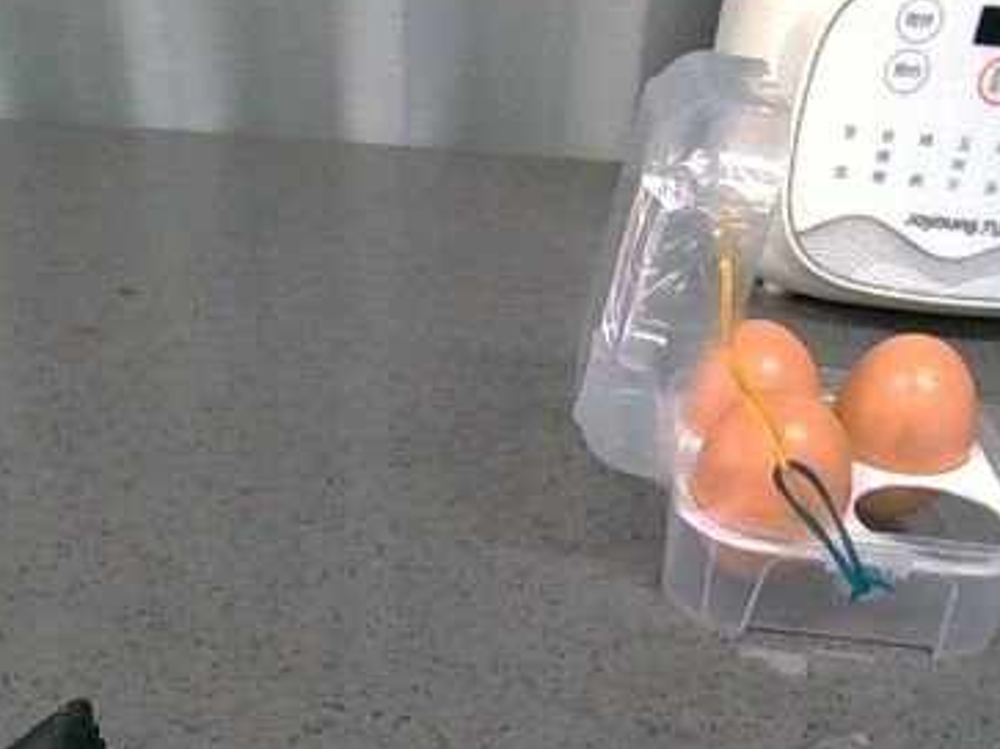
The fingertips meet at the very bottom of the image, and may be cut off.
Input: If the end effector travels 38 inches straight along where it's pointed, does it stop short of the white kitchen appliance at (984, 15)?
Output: No
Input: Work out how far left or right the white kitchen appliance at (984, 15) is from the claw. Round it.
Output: 20 centimetres right
